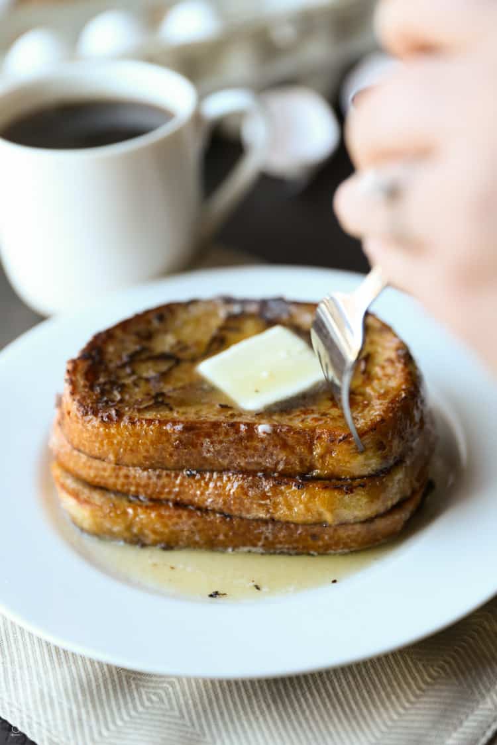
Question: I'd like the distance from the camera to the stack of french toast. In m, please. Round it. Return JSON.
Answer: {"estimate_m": 0.42}

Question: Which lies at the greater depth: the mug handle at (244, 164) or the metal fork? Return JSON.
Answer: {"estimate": "mug handle"}

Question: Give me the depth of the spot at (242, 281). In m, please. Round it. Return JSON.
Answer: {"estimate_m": 0.53}

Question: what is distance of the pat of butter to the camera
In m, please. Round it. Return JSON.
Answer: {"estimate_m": 0.44}

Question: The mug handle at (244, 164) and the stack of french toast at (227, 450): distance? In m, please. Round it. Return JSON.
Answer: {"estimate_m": 0.20}

